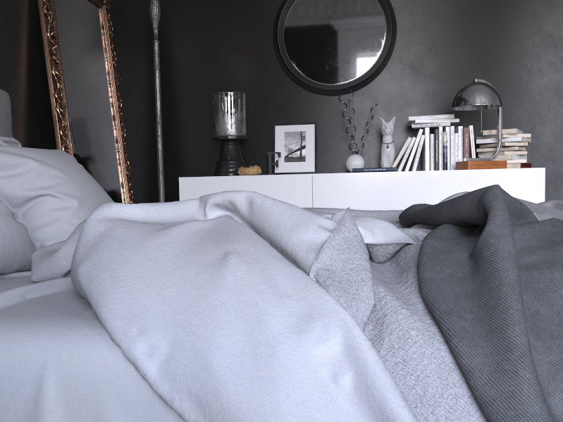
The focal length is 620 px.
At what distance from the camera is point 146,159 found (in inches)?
198

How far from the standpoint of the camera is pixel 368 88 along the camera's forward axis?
4.78 metres

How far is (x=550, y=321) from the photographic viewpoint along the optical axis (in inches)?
38.5

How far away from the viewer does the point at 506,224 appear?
1098 mm

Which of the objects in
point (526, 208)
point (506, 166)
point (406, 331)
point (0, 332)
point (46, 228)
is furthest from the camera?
point (506, 166)

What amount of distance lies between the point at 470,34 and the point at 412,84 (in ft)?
1.77

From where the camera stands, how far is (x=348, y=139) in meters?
4.81

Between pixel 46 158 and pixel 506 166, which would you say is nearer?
pixel 46 158

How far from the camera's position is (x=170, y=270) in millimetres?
1164

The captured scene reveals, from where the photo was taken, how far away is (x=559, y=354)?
3.01 ft

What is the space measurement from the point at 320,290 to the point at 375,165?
382 cm

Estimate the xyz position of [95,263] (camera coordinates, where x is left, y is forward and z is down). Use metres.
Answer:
(0.37, 1.22, 0.10)

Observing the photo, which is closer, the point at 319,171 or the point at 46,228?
the point at 46,228

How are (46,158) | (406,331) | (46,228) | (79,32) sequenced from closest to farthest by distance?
1. (406,331)
2. (46,228)
3. (46,158)
4. (79,32)

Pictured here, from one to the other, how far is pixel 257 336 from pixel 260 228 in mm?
381

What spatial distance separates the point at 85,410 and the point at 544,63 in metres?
4.42

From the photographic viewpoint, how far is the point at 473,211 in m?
1.26

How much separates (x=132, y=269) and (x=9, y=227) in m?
0.71

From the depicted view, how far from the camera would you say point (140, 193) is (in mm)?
5038

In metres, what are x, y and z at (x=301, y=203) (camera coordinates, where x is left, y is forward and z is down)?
(-0.14, 4.22, -0.05)

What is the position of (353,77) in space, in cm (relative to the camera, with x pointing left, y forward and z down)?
(-54, 476, -101)

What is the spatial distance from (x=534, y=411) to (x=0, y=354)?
883mm

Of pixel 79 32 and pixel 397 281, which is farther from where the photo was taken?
pixel 79 32
